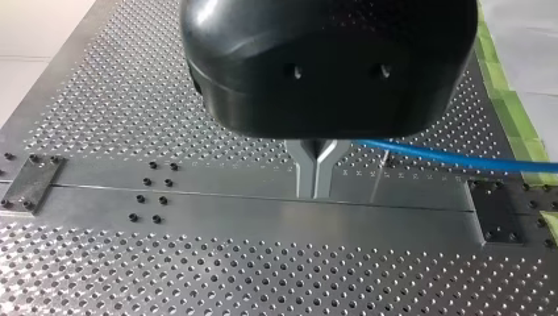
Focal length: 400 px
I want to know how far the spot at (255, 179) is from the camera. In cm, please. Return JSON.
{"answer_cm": 56.5}
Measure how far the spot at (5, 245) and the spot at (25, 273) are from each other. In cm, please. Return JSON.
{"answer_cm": 5.3}
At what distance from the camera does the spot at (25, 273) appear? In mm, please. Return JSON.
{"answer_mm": 468}
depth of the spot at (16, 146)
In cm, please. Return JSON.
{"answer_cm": 59.7}
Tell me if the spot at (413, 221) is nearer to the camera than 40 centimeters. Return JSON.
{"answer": false}
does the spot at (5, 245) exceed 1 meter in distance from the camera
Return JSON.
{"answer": false}
